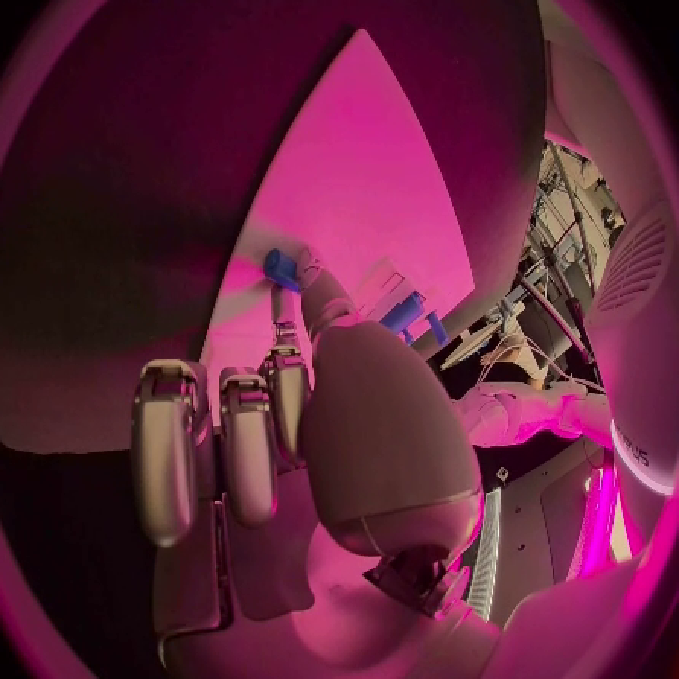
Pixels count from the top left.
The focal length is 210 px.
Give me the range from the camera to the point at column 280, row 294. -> 12.2 cm
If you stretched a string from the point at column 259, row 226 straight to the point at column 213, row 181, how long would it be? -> 2.9 cm
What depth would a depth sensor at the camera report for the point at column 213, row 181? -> 7.0 cm
